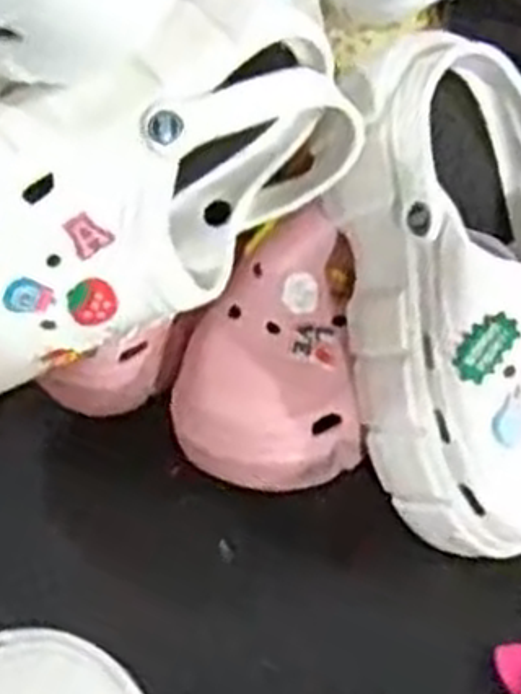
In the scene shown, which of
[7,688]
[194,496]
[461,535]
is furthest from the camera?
[194,496]

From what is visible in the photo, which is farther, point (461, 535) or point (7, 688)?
point (461, 535)

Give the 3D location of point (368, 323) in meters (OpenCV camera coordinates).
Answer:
(0.054, -0.012, 0.598)

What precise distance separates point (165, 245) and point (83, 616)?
0.215m

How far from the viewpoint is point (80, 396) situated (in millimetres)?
642

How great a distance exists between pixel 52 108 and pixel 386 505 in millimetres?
269

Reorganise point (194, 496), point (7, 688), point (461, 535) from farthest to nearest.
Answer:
point (194, 496) → point (461, 535) → point (7, 688)

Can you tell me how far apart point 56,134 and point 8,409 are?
0.205 m

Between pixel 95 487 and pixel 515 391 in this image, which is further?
pixel 95 487

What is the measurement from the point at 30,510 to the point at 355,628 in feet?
0.628

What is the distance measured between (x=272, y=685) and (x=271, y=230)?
0.780ft

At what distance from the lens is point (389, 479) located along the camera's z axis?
612 millimetres

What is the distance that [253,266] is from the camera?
0.631 metres

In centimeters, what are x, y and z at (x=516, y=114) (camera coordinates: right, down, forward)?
(12.8, -11.7, 59.8)

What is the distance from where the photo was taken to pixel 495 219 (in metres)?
0.609

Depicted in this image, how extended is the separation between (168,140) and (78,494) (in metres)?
0.226

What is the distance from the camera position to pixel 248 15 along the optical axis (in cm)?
55.1

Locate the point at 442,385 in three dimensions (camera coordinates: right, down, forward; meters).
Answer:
(0.085, 0.018, 0.565)

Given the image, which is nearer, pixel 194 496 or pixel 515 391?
pixel 515 391

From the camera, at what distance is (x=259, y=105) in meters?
0.547

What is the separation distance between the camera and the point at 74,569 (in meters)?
0.648

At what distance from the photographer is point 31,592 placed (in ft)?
2.116

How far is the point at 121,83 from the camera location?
20.66 inches
